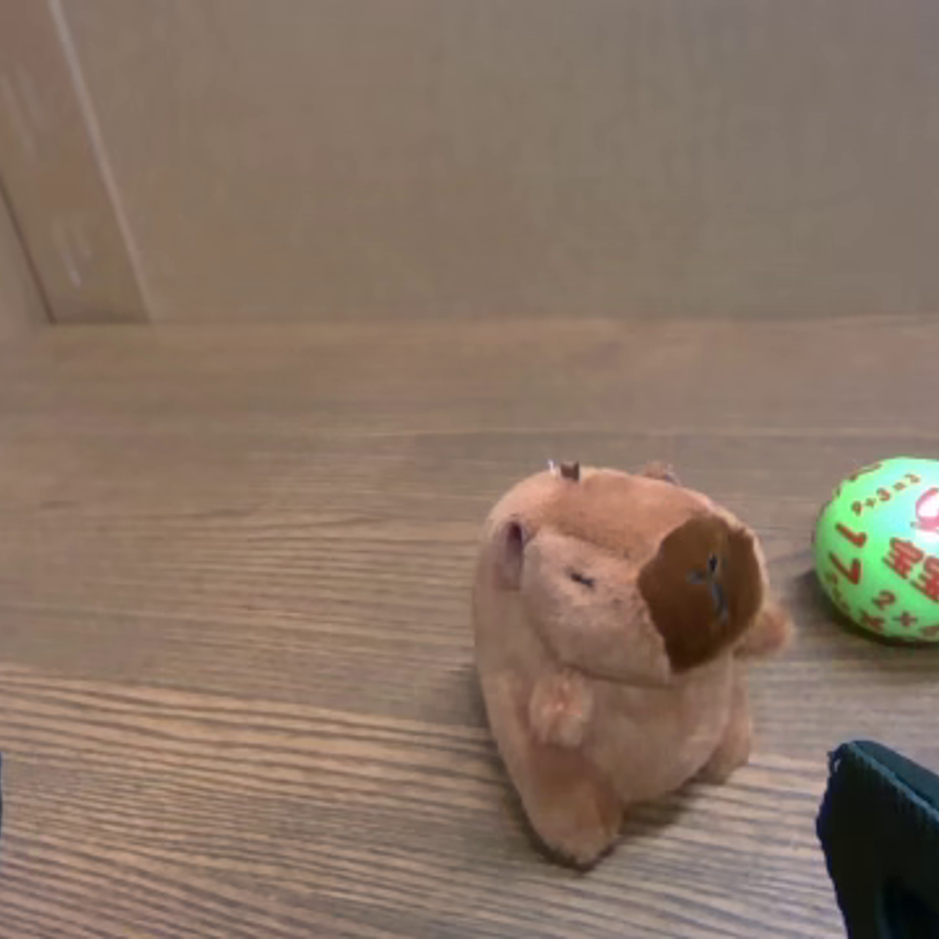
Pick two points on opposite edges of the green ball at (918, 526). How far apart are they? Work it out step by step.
Actual span ≈ 6.2 cm
Edge pixels: (918, 460), (918, 640)
Apparent span = 640 − 460 = 180 px
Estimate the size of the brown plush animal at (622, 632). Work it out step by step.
Actual span ≈ 9.8 cm
Edge pixels: (554, 466), (683, 780)
Apparent span = √((683 − 554)² + (780 − 466)²) = 339 px
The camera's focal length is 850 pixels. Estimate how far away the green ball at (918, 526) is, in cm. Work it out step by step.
Depth = focal length × actual span / apparent span = 850 × 6.2 / 180 = 29.3 cm
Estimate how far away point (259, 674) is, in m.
0.340
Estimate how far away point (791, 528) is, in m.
0.376
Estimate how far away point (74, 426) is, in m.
0.552
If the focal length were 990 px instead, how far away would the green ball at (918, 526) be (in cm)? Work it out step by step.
Depth = focal length × actual span / apparent span = 990 × 6.2 / 180 = 34.1 cm
